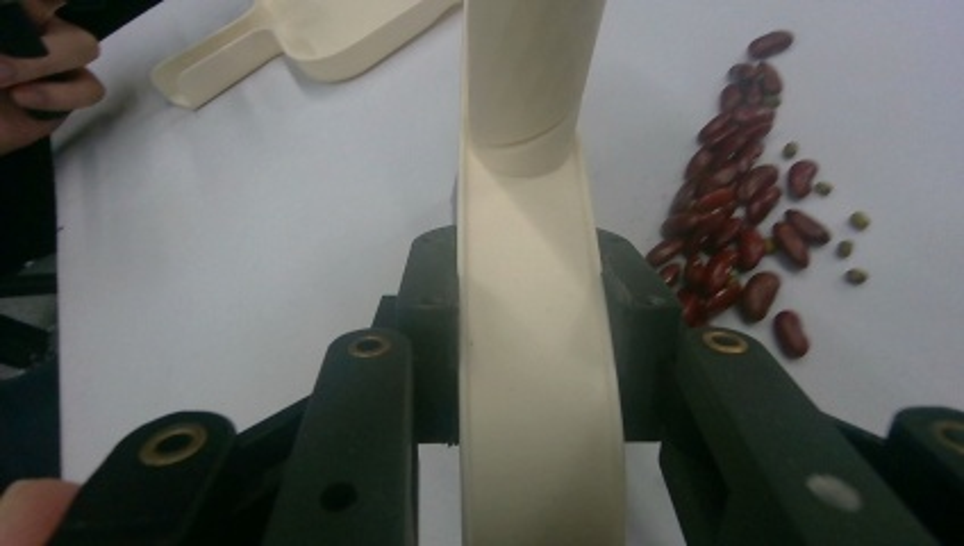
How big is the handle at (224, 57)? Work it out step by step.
Physical size ≈ 8.1 cm
Edges: (165, 94), (272, 28)
Size in the image = sqrt((272 - 165)^2 + (94 - 28)^2) = 126 px
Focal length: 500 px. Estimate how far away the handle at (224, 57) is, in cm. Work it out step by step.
Distance from the camera = focal length * physical size / size in the image = 500 * 8.1 / 126 = 32.1 cm
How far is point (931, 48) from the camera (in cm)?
18.0
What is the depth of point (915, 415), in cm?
6.1
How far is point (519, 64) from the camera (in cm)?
7.9
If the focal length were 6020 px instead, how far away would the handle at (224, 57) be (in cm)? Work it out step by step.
Distance from the camera = focal length * physical size / size in the image = 6020 * 8.1 / 126 = 387.0 cm
